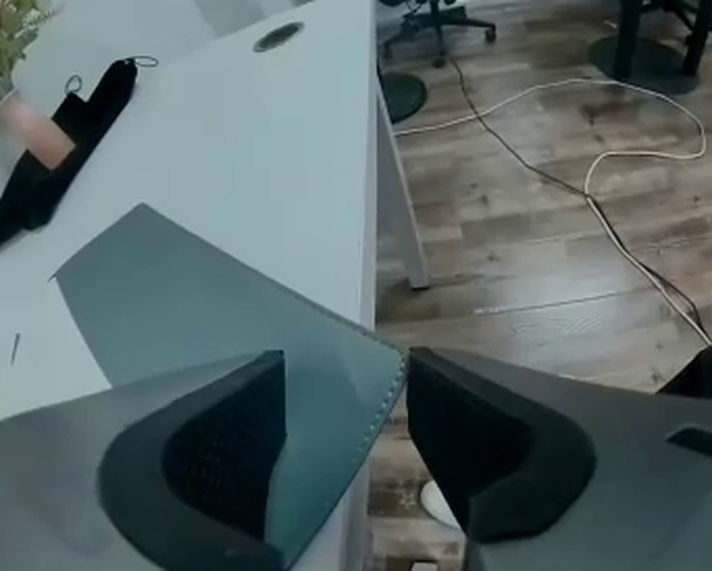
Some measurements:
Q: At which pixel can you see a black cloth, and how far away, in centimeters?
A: (46, 192), 26.2 cm
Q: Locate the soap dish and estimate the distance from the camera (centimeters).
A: No soap dish in this image.
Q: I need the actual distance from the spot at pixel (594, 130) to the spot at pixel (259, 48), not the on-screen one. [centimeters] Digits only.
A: 121.9
